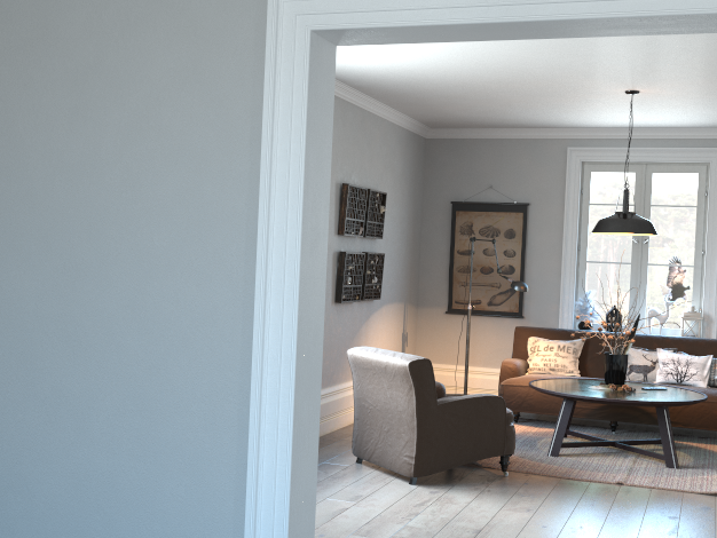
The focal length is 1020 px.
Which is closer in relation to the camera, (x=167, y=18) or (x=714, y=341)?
(x=167, y=18)

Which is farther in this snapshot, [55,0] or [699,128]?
[699,128]

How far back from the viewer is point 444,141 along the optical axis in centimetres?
1036

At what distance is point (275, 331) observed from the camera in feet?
10.1

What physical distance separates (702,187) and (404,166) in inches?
109

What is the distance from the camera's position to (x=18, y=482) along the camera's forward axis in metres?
3.41

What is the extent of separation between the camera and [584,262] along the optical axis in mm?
9933

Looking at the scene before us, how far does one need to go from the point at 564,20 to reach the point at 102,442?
1942 millimetres

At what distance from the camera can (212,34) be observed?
125 inches

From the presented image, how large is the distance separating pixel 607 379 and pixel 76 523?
17.1ft

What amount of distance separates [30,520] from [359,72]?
4.73m

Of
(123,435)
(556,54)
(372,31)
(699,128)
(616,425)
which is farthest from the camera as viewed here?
(699,128)

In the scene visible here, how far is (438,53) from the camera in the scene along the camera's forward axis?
659 centimetres

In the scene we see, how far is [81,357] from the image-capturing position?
3.33 meters

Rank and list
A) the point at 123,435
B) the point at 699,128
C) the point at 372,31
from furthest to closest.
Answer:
the point at 699,128 → the point at 123,435 → the point at 372,31

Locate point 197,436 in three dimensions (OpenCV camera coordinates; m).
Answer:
(-0.51, 0.53, 3.18)

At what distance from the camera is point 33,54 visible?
11.1ft

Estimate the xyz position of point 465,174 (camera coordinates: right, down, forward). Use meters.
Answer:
(1.08, -0.95, 10.28)

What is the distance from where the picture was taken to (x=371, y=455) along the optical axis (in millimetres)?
6689

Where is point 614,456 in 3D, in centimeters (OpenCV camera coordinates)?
(189, 139, 757)

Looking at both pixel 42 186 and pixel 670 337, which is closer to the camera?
pixel 42 186

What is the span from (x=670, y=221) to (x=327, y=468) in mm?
4711

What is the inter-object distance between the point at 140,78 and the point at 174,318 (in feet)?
2.57
